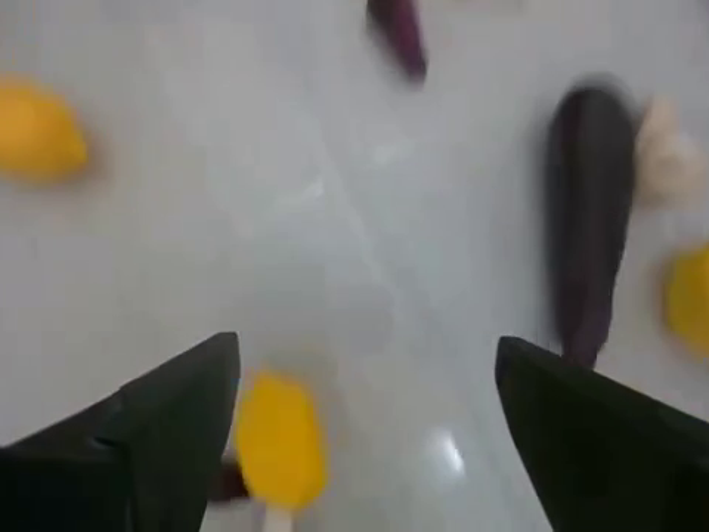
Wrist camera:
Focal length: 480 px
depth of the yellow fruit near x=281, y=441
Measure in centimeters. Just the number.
23.1
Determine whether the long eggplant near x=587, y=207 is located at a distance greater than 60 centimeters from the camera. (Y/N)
N
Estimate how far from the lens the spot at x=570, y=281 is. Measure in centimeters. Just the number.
27.0
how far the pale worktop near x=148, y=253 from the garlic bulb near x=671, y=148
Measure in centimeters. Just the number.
28.8
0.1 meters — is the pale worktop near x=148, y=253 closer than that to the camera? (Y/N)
N
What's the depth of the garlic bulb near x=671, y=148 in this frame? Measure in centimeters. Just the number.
26.1
